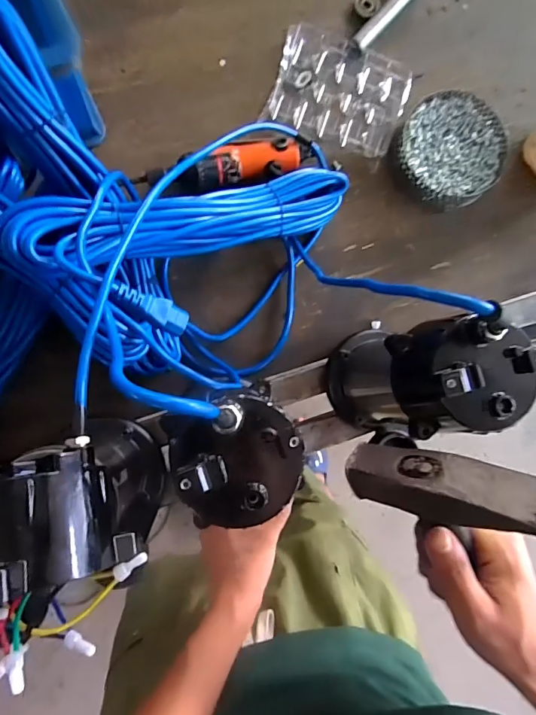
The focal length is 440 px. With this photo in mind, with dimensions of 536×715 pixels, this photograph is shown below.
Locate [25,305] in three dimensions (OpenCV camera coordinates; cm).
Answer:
(-25.2, -5.5, 46.2)

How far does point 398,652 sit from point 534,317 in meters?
0.435

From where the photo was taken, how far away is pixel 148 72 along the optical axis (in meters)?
0.550

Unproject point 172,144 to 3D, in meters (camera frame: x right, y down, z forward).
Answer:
(-0.120, -0.265, 0.552)

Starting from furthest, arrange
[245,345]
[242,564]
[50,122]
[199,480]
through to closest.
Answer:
[245,345] > [242,564] > [50,122] > [199,480]

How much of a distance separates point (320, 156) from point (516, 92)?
0.321 m

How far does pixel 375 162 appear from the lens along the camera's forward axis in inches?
22.69

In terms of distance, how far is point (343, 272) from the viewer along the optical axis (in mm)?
558

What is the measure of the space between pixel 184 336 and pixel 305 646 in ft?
1.124

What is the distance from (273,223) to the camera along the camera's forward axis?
479 millimetres

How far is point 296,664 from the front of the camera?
0.413 metres

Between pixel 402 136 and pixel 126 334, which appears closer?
pixel 126 334

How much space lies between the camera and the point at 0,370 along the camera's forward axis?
46.1cm

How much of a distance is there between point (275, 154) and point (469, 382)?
14.19 inches

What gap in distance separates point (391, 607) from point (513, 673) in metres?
0.223

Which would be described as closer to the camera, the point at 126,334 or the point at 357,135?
the point at 126,334

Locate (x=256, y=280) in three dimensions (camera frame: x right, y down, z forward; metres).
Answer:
(-0.015, -0.096, 0.551)

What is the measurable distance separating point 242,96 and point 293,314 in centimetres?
28.9

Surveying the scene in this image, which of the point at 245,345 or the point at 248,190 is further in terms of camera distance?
the point at 245,345

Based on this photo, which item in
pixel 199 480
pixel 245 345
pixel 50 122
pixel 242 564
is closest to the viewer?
pixel 199 480

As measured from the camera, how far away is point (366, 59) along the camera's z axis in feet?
1.864

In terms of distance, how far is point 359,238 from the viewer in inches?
22.04

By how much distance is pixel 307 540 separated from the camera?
1.861 feet
